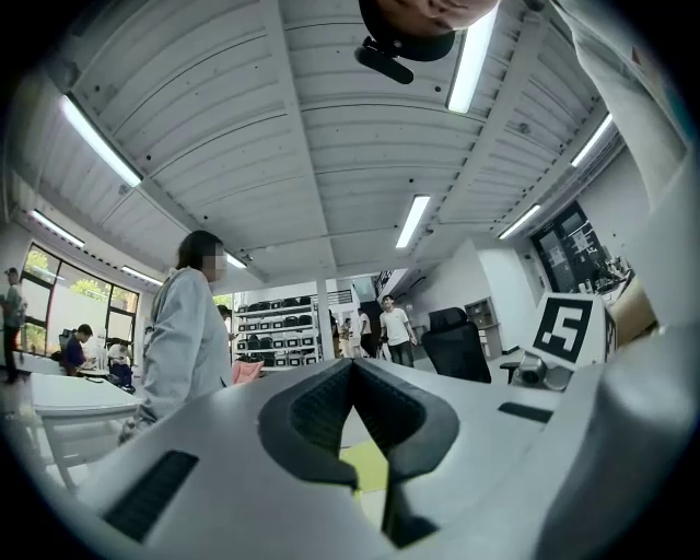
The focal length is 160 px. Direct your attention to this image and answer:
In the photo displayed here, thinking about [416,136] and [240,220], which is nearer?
[416,136]

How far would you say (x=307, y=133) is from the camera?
4.012 feet

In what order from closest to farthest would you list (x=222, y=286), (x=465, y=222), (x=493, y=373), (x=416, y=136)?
(x=416, y=136)
(x=493, y=373)
(x=465, y=222)
(x=222, y=286)

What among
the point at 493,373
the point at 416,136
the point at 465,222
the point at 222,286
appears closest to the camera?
the point at 416,136

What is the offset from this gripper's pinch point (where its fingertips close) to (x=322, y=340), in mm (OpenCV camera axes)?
(-611, 1277, 3283)

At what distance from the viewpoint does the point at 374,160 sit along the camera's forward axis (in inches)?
62.77

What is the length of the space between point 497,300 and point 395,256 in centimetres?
253.3

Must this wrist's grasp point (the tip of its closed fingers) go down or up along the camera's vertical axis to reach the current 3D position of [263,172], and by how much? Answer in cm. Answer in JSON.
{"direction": "up", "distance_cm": 121.6}

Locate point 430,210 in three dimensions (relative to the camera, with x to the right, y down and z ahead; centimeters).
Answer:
(135.3, -115.6, 251.9)

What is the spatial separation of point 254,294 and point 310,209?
12.804ft

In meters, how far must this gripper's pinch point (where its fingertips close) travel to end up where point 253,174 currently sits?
2.118

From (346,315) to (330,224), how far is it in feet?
11.659

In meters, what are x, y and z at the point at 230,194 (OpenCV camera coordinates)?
(-1.459, -1.032, 1.623)

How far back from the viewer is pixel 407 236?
248.3 cm

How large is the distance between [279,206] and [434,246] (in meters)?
3.346

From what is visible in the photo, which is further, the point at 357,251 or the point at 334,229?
the point at 357,251

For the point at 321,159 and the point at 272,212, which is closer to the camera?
the point at 321,159

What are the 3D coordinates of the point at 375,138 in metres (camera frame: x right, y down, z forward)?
(0.254, -1.409, 1.352)

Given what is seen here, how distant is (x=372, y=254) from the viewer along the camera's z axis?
372.8 centimetres

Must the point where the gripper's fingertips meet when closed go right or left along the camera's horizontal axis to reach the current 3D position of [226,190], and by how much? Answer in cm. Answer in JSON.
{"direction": "left", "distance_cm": 148.0}

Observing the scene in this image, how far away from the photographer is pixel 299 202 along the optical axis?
203.2cm

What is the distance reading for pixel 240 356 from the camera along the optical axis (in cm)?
299.7

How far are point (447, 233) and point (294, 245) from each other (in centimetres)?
311.3

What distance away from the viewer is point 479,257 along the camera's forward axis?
3.090m

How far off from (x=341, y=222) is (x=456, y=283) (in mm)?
3417

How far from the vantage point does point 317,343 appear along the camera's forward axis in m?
3.049

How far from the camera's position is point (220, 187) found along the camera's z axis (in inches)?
58.81
